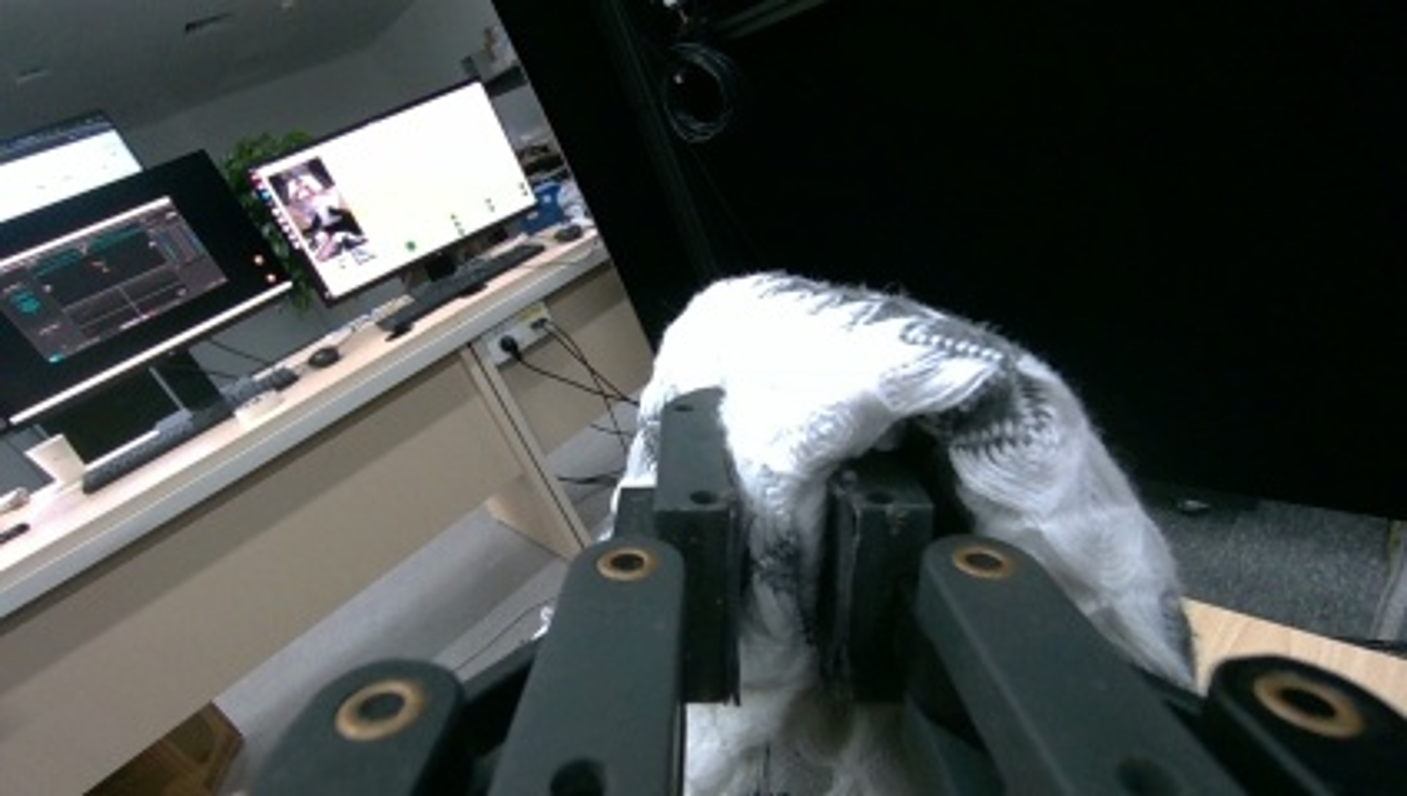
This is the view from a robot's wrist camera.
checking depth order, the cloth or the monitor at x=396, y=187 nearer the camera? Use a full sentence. From the camera's viewpoint, the closer of the cloth and the monitor at x=396, y=187 is the cloth.
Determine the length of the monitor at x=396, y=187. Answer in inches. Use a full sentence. The estimate for the length of the monitor at x=396, y=187 is 23.5 inches.
